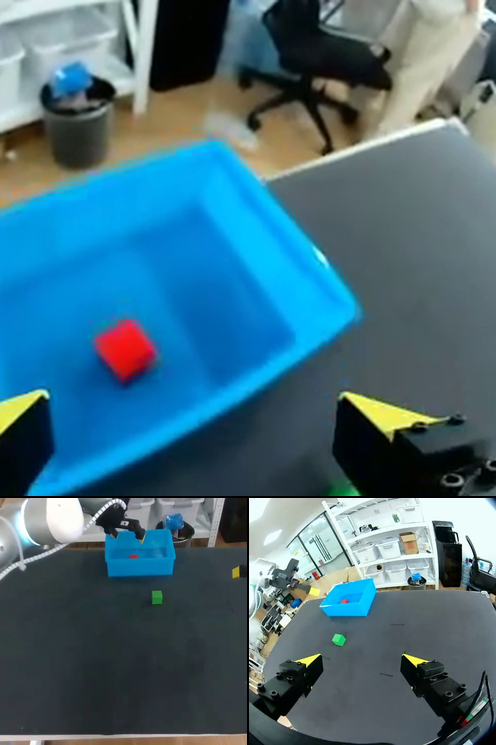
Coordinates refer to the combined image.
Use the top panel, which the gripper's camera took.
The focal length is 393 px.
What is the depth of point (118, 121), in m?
1.46
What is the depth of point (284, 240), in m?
0.26
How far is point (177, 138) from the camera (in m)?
1.47
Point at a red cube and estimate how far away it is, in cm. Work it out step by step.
Location: (127, 350)
Endpoints: (110, 326), (142, 375)
Size in the image = sqrt((142 - 110)^2 + (375 - 326)^2) = 59 px
Actual size: about 3.7 cm
Depth = focal length * actual size / size in the image = 393 * 3.7 / 59 = 24.6 cm
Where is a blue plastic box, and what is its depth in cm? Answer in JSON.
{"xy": [23, 288], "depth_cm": 27.4}
